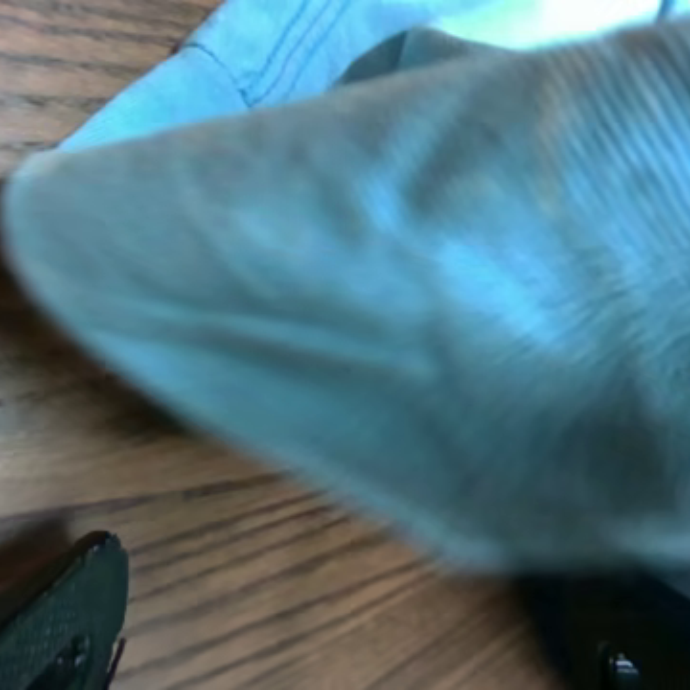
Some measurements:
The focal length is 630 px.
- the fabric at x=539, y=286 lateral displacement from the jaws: 2.3 centimetres right
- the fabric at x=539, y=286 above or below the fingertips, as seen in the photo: above
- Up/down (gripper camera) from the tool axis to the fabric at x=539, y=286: up
